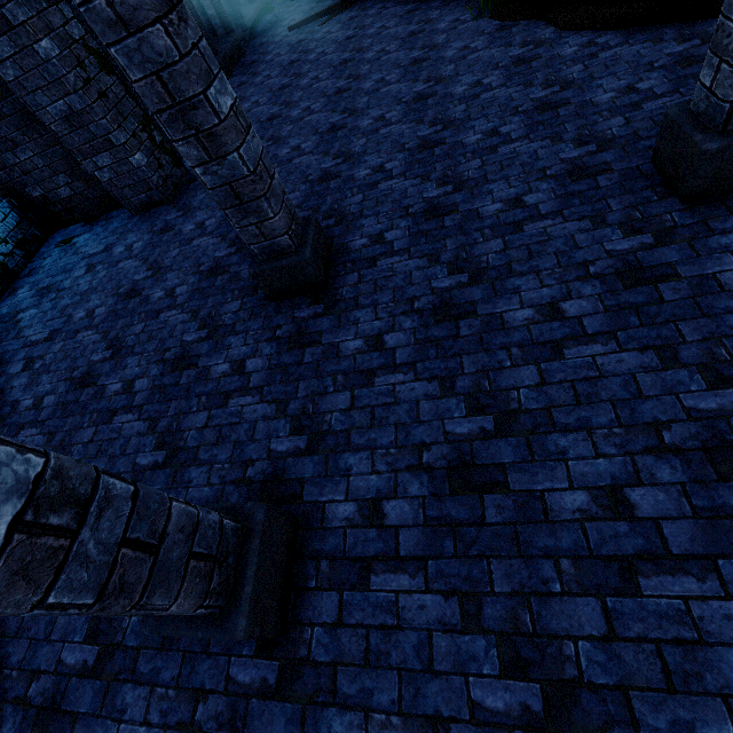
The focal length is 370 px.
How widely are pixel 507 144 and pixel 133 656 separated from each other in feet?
19.9

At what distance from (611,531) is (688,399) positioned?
39.9 inches

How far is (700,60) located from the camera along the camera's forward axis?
4098 millimetres

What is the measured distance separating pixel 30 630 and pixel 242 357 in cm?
278

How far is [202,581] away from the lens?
74.6 inches

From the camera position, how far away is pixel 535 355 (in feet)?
9.29

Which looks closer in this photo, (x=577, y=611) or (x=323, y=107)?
(x=577, y=611)

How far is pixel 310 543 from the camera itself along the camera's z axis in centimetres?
261

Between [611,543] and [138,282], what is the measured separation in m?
6.37

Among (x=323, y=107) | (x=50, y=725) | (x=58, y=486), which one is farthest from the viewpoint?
(x=323, y=107)

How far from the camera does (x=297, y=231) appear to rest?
372cm

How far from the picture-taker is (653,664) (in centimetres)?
177

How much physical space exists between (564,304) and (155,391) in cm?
417

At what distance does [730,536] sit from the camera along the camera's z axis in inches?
75.9

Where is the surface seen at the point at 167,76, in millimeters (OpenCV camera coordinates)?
(-1361, -1988, 2510)

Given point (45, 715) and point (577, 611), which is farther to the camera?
point (45, 715)

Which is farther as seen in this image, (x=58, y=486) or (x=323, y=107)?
(x=323, y=107)

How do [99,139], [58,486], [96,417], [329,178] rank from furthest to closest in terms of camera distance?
[99,139] → [329,178] → [96,417] → [58,486]

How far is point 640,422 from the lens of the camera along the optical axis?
7.72ft

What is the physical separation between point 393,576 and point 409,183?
4328 millimetres

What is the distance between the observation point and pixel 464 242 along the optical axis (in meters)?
3.75

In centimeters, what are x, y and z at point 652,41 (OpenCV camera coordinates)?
(358, -407, 459)

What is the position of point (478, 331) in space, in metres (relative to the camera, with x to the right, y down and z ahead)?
(0.95, -0.30, 3.12)
